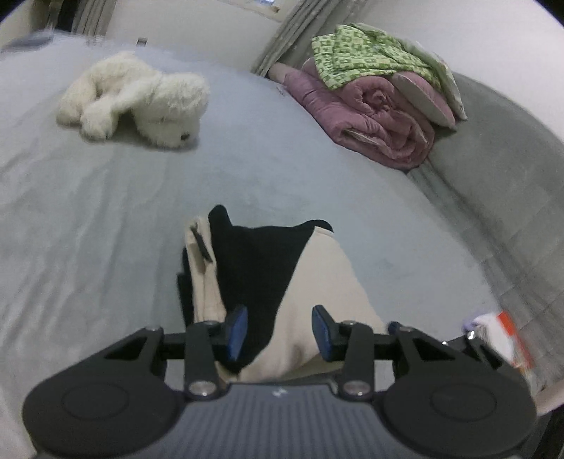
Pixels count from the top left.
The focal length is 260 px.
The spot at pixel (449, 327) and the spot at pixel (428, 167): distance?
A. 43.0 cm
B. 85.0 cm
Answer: B
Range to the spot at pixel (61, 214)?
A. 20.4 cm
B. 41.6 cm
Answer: A
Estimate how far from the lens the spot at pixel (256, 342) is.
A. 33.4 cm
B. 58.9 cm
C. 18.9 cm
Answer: C
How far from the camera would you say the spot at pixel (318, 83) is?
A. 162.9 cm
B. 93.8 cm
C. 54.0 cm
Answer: B
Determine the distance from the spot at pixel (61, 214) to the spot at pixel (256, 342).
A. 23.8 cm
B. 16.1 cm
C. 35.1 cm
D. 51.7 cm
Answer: A
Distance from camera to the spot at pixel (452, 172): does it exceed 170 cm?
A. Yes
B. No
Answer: B
